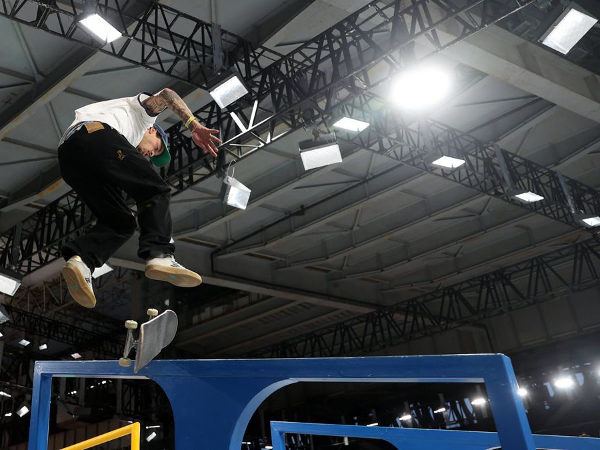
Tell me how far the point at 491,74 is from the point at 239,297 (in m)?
13.3

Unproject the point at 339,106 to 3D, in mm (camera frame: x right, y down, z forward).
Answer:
(564, -1718, 8116)

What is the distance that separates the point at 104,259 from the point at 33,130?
798cm

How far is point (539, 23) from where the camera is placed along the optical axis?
8445mm

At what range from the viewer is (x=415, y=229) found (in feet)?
50.3

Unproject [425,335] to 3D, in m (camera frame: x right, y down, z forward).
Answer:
(3.83, 3.35, 17.08)

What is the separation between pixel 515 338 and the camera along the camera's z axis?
817 inches

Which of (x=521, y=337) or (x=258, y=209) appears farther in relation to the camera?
(x=521, y=337)

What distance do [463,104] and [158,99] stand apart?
28.9ft

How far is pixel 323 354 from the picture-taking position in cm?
2000

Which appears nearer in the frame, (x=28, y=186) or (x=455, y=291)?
(x=28, y=186)

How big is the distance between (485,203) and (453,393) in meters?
8.23

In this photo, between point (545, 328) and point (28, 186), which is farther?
point (545, 328)

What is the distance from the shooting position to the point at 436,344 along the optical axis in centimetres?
2228

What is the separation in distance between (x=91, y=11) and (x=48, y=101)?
2785 mm

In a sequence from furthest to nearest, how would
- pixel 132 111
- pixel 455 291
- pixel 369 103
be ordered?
pixel 455 291 → pixel 369 103 → pixel 132 111

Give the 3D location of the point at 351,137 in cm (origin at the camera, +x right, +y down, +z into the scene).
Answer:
(88, -151, 972)

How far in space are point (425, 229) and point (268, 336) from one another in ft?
29.5

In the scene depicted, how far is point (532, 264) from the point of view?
15.5 m

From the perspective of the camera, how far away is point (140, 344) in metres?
2.19

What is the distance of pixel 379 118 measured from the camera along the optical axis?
31.1ft

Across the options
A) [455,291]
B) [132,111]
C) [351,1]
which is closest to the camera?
[132,111]

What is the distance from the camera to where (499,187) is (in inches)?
448
